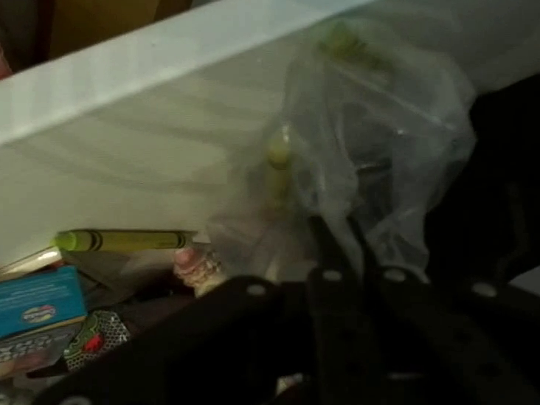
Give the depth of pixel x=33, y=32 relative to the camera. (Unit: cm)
46.9 cm, roughly.
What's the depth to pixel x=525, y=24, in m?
Around 0.246 m.
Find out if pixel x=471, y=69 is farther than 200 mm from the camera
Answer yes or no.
yes
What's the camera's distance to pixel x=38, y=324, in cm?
21.3 cm, roughly.
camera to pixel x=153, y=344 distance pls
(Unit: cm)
That's 9.9 cm.
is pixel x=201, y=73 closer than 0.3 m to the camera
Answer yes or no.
yes
